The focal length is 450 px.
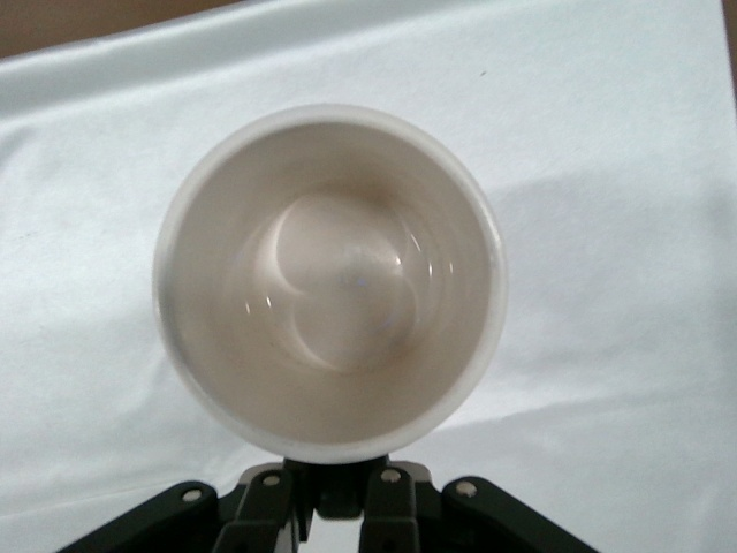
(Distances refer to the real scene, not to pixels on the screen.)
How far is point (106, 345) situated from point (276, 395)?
25.9 centimetres

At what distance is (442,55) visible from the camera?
310 mm

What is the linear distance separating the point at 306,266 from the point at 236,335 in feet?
0.152

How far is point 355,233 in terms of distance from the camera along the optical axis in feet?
0.617

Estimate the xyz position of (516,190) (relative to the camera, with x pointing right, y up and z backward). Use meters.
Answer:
(0.103, 0.062, -0.314)

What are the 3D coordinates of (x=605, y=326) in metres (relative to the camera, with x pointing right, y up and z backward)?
(0.168, -0.035, -0.318)

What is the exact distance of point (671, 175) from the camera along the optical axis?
1.005 feet

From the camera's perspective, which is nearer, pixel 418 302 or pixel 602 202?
pixel 418 302

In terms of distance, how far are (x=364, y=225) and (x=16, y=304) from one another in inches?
12.53

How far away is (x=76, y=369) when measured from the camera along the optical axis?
344mm

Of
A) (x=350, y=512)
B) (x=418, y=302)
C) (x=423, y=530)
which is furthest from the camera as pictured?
(x=418, y=302)

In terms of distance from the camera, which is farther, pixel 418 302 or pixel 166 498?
pixel 418 302

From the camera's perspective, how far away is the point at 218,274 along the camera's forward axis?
0.148 m

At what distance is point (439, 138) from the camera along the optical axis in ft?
1.032

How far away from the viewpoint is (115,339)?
0.340 meters

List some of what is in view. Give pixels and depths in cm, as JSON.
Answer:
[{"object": "cloth", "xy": [622, 173], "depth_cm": 30.8}, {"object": "mug", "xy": [328, 277], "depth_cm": 18.9}]

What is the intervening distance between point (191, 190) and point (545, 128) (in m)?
0.267

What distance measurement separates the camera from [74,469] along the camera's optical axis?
0.351 meters
